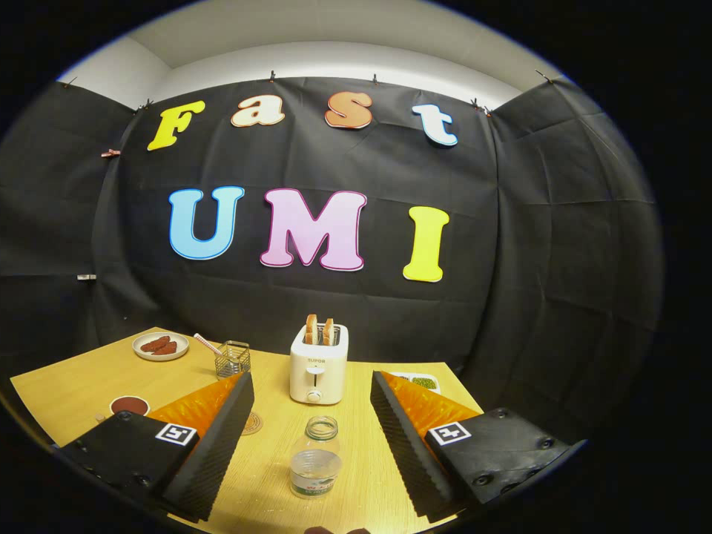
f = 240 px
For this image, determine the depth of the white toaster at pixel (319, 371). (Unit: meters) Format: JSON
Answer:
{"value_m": 0.434}
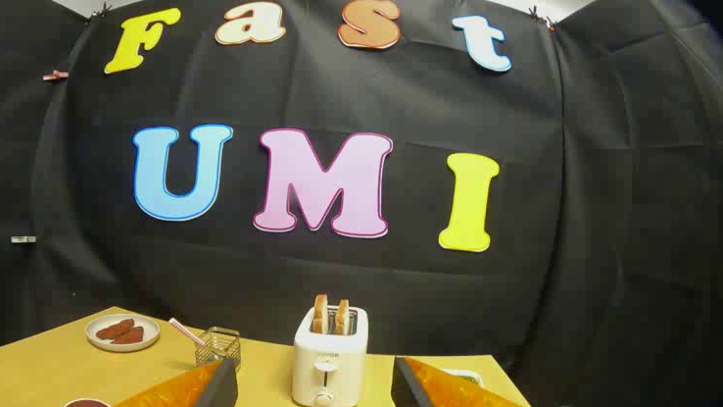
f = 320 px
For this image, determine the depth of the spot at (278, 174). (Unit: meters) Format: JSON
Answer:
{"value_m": 0.817}
